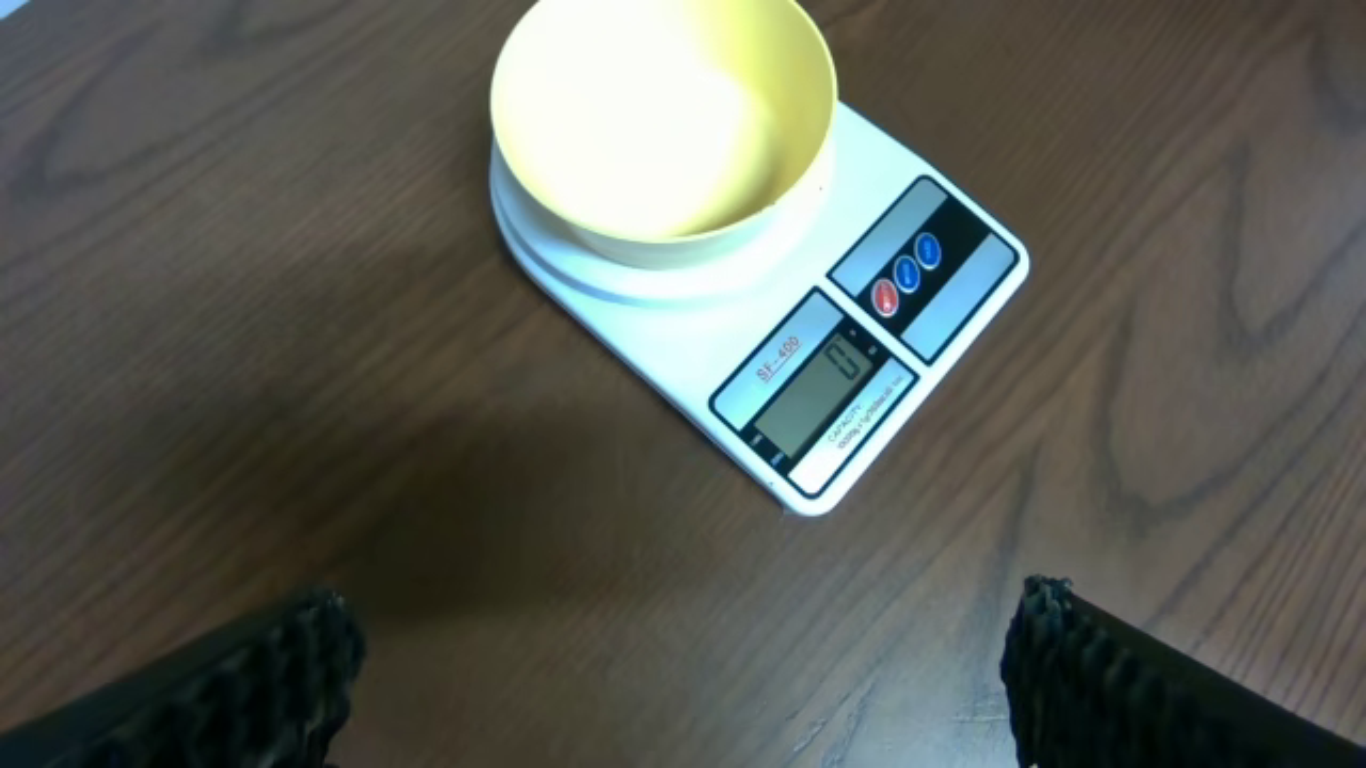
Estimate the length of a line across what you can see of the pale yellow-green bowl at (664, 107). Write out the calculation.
Physical size ~ 11.3 cm
Edge pixels: (494, 134), (829, 134)
Size in the image = 829 - 494 = 335 px
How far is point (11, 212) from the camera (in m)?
0.319
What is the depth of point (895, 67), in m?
0.342
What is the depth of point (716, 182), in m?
0.274
